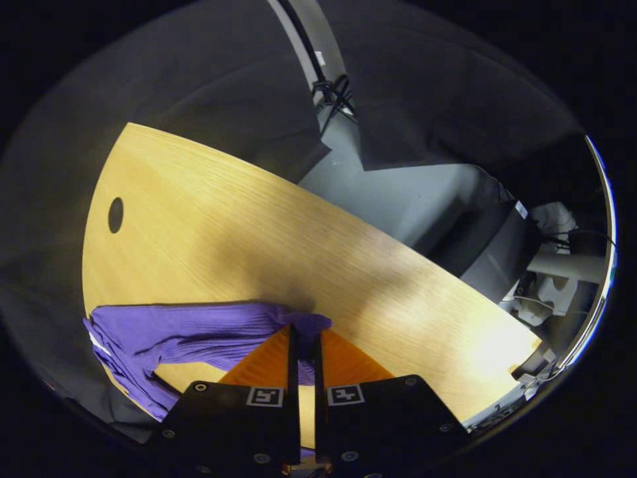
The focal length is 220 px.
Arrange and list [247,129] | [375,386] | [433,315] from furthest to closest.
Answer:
1. [247,129]
2. [433,315]
3. [375,386]

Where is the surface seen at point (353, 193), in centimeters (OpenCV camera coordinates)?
(18.4, -26.7, 106.8)

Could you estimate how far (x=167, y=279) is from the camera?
0.169 metres

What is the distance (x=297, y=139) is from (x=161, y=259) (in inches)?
28.13

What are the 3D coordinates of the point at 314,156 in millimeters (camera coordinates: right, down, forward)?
(-14, -477, 1006)

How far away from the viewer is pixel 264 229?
15.0 centimetres

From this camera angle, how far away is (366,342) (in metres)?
0.137

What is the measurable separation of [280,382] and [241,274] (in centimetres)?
10.1

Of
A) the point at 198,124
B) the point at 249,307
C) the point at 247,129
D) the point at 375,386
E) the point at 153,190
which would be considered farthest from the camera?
the point at 247,129

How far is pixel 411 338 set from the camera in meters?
0.130

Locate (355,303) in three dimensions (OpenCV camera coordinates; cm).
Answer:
(2.7, 5.0, 13.8)

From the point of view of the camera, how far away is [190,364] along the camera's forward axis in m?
0.167

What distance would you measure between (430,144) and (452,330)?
36.46 inches

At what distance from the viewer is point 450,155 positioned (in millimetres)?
809

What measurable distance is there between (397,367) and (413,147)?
0.964 meters

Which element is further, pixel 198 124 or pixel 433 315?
pixel 198 124

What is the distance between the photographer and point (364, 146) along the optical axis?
2.828 feet

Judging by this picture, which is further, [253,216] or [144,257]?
[144,257]

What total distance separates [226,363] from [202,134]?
19.10 inches

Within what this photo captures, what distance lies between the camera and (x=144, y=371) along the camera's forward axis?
0.604 ft

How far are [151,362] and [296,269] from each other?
279mm

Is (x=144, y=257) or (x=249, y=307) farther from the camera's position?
(x=144, y=257)

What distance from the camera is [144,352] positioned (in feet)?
0.595
